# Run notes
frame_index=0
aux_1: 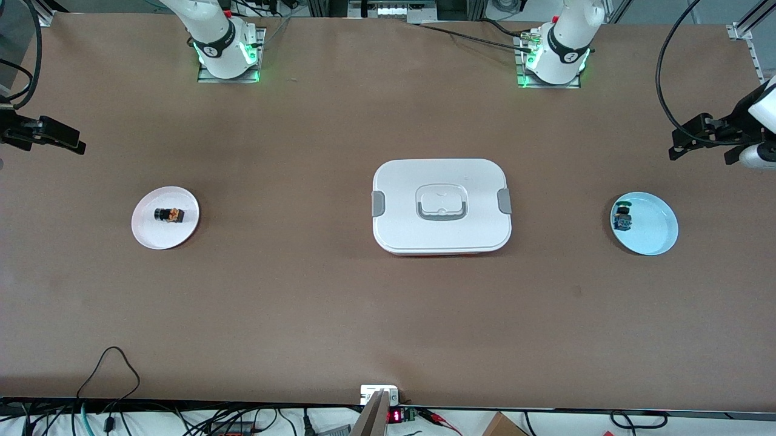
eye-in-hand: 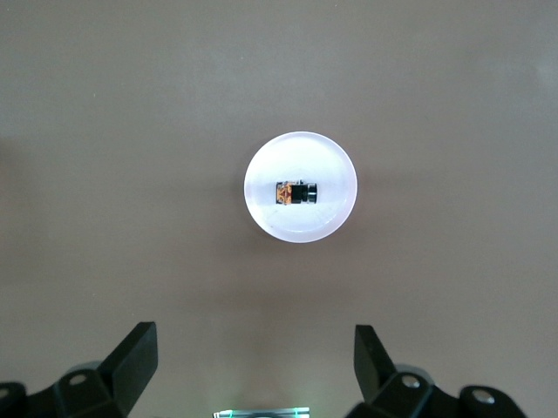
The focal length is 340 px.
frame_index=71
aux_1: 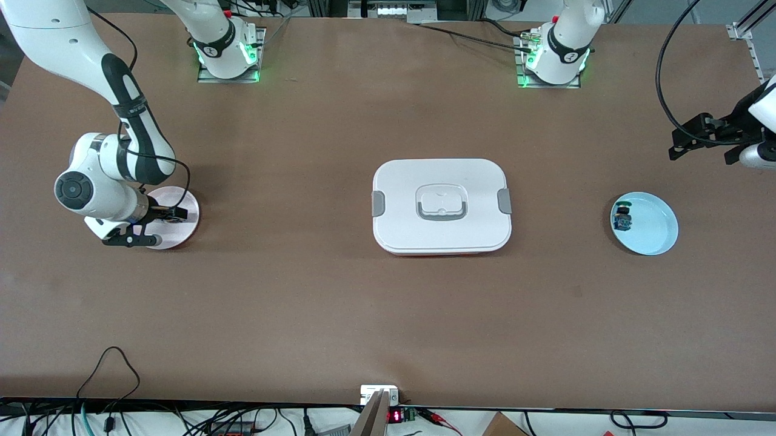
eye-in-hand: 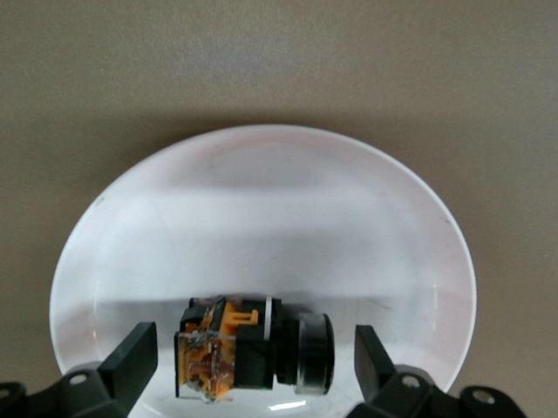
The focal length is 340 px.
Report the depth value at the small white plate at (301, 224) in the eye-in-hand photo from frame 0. Roughly 23.1 in.
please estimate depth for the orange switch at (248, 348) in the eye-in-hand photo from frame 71 Roughly 5.4 in.
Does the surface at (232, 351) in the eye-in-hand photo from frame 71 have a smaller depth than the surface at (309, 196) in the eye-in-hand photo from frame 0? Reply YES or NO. YES.
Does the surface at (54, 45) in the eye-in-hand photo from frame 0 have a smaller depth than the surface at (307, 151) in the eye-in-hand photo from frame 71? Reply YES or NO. NO.
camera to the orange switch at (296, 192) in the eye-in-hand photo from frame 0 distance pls Roughly 21.4 in.
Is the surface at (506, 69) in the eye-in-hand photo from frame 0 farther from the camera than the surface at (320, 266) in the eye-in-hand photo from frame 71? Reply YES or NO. YES.
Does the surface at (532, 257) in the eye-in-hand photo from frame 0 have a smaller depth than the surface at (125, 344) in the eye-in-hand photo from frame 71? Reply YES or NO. NO.
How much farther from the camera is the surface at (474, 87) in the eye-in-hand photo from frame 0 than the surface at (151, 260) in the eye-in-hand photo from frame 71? 15.1 in.
